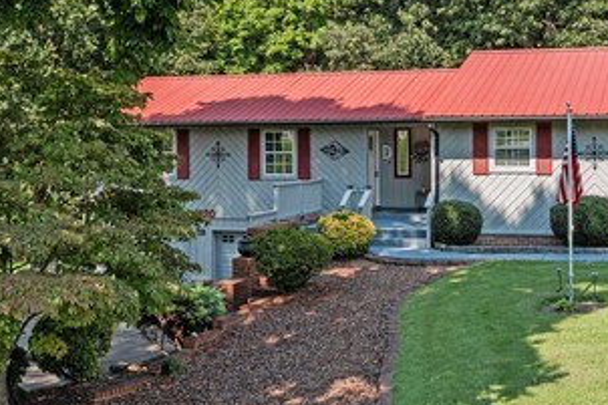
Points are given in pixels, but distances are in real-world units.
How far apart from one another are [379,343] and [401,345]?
1.44ft

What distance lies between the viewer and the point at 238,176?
78.7 ft

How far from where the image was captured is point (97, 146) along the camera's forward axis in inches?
354

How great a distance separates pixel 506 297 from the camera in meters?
14.5

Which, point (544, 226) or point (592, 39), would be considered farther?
point (592, 39)

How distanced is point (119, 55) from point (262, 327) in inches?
205

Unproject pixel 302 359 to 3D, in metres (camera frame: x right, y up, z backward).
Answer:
(0.00, -2.05, -12.06)

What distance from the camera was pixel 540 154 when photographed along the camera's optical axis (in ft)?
68.0

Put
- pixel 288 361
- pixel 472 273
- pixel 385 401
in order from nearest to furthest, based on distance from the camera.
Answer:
pixel 385 401 < pixel 288 361 < pixel 472 273

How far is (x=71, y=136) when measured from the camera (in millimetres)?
8986

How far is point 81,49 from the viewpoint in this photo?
31255mm

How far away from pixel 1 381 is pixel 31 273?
1.52 m

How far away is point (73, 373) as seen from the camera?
36.7ft

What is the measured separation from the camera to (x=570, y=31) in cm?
2978

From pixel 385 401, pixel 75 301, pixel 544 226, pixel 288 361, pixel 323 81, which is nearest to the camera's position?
pixel 75 301

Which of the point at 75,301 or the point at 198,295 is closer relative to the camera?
the point at 75,301

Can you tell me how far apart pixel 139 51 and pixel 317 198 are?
12.6 metres

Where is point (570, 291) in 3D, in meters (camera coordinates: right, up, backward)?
(4.13, -1.37, -13.82)

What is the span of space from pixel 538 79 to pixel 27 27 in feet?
45.5

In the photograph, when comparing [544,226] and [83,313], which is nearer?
[83,313]

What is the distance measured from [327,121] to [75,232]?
47.6ft

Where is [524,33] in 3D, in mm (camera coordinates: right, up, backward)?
(7569, 5800, -30246)

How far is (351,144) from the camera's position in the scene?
22.9 m
